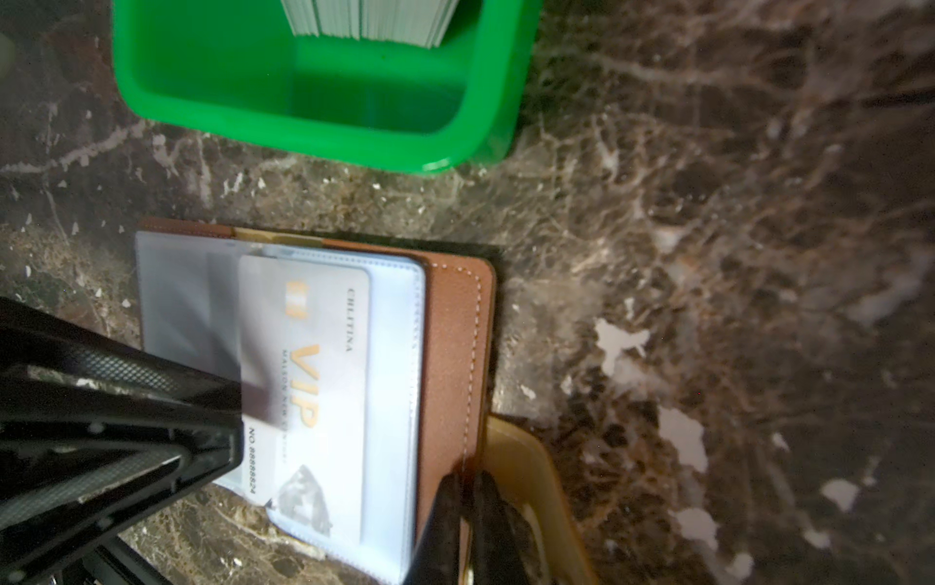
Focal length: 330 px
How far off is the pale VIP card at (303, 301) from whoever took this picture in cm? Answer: 10.3 centimeters.
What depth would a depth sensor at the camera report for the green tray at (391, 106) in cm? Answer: 9.4 centimeters.
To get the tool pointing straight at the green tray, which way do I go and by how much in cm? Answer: 1.9 centimeters to the left; 9.3 centimeters up.
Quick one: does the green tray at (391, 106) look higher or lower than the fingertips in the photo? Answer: Higher.
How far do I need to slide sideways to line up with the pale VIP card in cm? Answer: 4.9 centimeters to the left.
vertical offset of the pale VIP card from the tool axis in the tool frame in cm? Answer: 4.2 centimeters up.
